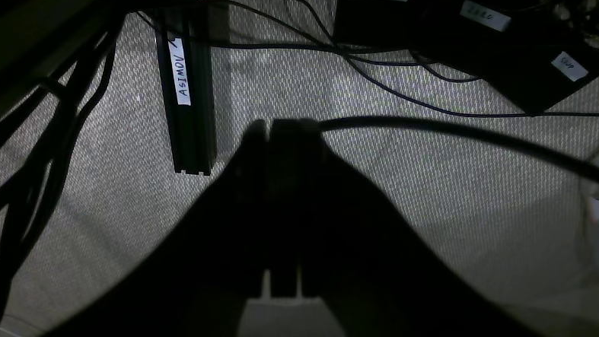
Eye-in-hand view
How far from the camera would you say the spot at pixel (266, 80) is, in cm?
61.4 cm
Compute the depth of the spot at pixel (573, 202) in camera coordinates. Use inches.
27.7 in
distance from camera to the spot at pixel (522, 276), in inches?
32.8 in
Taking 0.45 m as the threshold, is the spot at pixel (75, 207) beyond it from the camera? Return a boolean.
true
